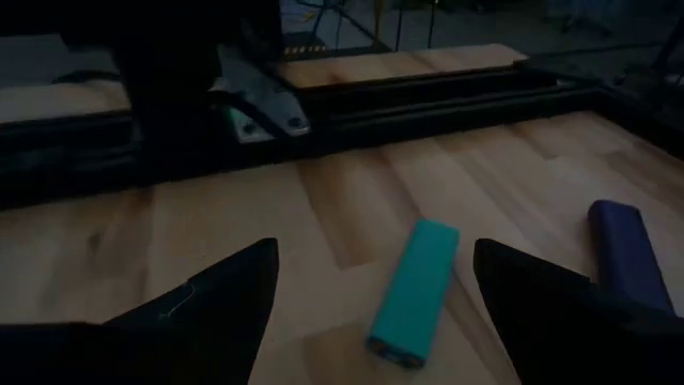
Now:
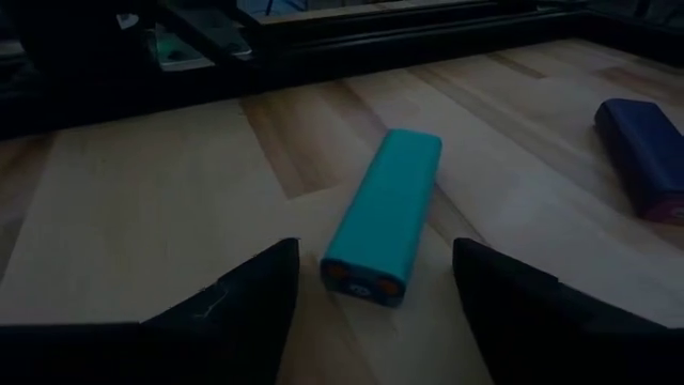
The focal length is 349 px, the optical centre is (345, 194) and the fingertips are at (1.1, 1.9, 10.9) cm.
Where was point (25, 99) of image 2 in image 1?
[136, 169]
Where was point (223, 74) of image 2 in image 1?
[285, 144]
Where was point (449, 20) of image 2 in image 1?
[475, 90]
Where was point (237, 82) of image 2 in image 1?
[296, 150]
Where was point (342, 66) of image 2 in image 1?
[381, 136]
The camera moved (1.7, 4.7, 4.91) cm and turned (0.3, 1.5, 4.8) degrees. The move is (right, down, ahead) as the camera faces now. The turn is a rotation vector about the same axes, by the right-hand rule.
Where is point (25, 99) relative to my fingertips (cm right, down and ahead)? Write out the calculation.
In image 1: (136, 169)
Lens distortion: small
Without the rotation = (136, 169) rotated by (-0.3, -1.5, -4.8) degrees = (122, 189)
Disparity in x = 122 - 25 = 97 px
Pixels from centre = 122 - 345 = -223 px
Depth = (focal length · move right - pixels from centre · move ahead) / disparity = (349 · 1.7 - (-223) · 4.91) / 97 = (593.3 - (-1094.93)) / 97 = 1688.23 / 97 = 17.4 cm
Right of the camera ≈ -16.2 cm
Down from the camera ≈ -4.7 cm
Offset = (right, down, depth) - fingertips = (-16.2, -4.7, 17.4) - (1.1, 1.9, 10.9) = (-17.3, -6.6, 6.5) cm
If I closed now, would that point be between the fingertips? no
